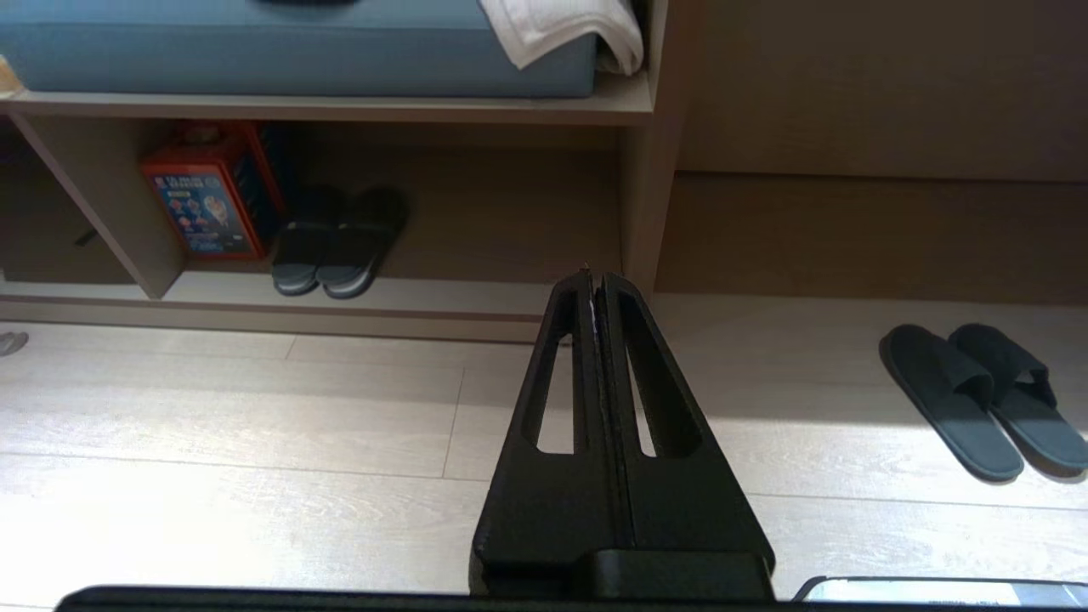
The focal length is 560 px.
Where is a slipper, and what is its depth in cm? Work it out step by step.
Position in the image: (946, 383)
Opposite edges: (930, 422), (990, 374)
Apparent span = √((990 - 930)² + (422 - 374)²) = 77 px
Real span ≈ 11.0 cm
Distance from the camera = focal length · real span / apparent span = 560 · 11.0 / 77 = 80.0 cm
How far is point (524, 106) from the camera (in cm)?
64.9
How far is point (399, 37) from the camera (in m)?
0.620
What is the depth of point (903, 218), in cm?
115.8
